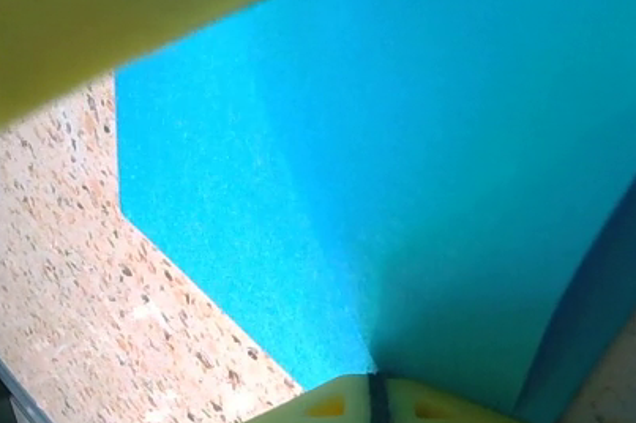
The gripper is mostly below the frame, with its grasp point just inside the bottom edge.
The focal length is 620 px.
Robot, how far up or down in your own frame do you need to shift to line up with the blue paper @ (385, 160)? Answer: 1.6 in up.
